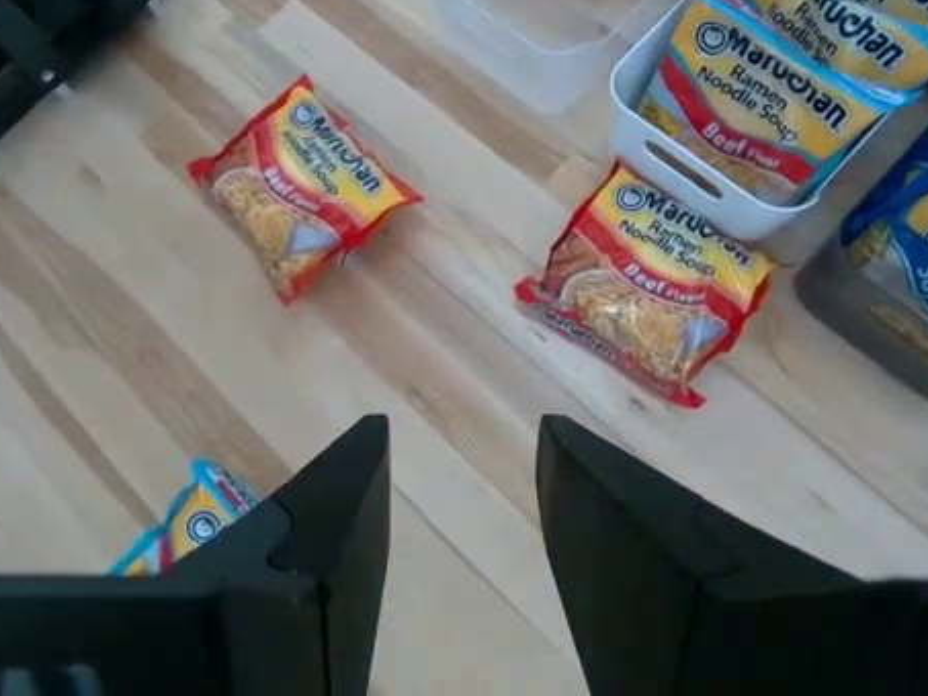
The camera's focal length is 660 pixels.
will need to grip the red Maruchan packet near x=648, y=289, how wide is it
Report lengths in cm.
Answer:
Approximately 12.3 cm
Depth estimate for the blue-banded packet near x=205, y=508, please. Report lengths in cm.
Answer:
Approximately 39.7 cm
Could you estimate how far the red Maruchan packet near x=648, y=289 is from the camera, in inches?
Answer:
Approximately 16.3 in
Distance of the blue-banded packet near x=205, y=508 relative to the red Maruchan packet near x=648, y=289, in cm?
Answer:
Approximately 30.3 cm
